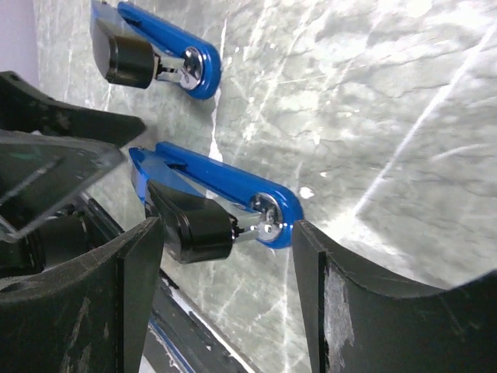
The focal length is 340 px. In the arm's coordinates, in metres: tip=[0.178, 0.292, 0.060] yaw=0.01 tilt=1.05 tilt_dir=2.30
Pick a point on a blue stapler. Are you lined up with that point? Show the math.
Blue stapler: at (146, 50)
Spot straight below the gripper: (298, 210)
Offset right in the image ≈ -0.073 m
Offset up in the image ≈ 0.087 m
Image right, in the arm's axes = (cos(yaw), sin(yaw)) = (cos(0.01), sin(0.01)) = (1.000, 0.010)
Image up, in the arm's axes = (-sin(yaw), cos(yaw)) = (-0.010, 1.000)
Move = offset right · image right + offset up · image up = -0.073 · (1.000, 0.010) + 0.087 · (-0.010, 1.000) = (-0.074, 0.086) m
New position = tip + move = (0.178, 0.292) + (-0.074, 0.086) = (0.104, 0.378) m
Length of the move = √((-0.074)² + 0.086²) = 0.113 m
Lined up (within 0.02 m)? 0.113 ≥ 0.02, so no
